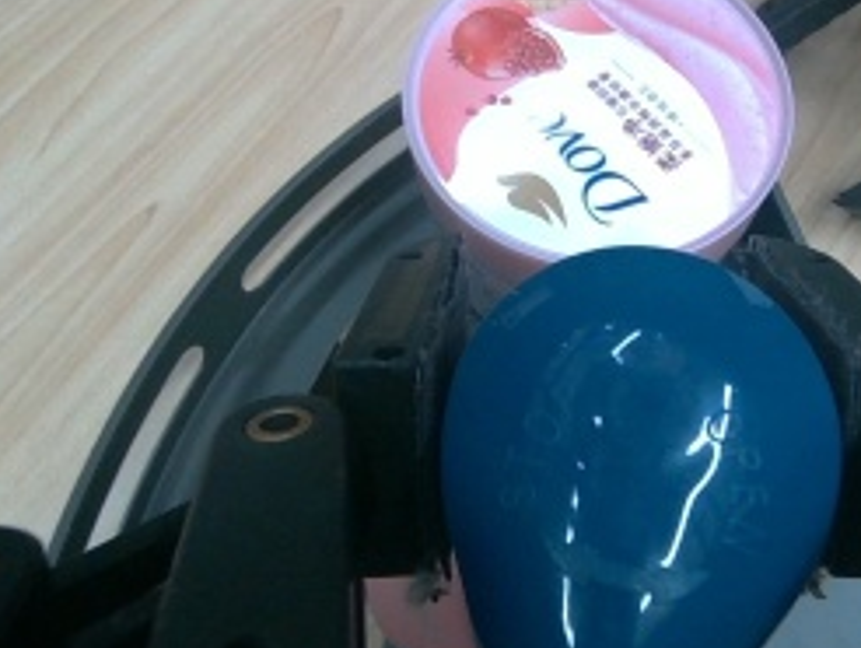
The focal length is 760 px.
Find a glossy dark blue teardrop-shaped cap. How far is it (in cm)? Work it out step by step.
Location: (642, 429)
Edges: (446, 471), (838, 471)
Apparent span = 838 − 446 = 392 px
Physical span ≈ 4.0 cm
Distance from the camera = focal length × physical span ÷ apparent span = 760 × 4.0 ÷ 392 = 7.8 cm
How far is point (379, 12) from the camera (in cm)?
28.6
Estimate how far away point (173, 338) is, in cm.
19.6
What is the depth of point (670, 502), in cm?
7.0
